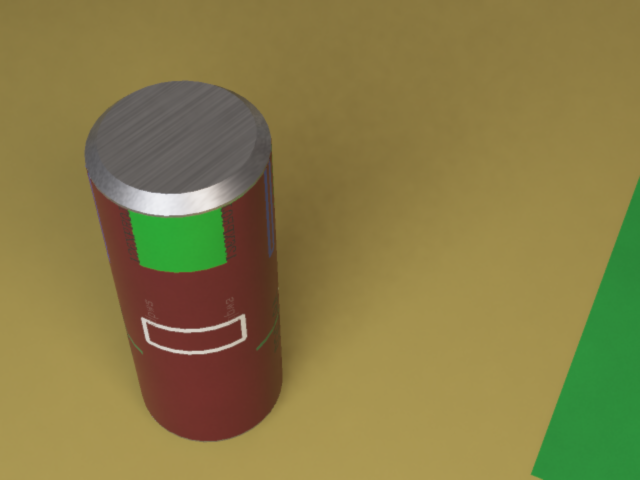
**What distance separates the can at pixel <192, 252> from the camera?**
I'd say 29.7 centimetres.

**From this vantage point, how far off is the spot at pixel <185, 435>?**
38.0 centimetres, roughly.

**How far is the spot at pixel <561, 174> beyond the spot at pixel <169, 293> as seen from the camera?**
The gap is 15.9 centimetres.

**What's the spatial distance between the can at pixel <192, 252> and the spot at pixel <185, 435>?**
About 10.7 centimetres apart.

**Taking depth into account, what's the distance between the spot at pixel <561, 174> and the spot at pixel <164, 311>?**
22.2 centimetres

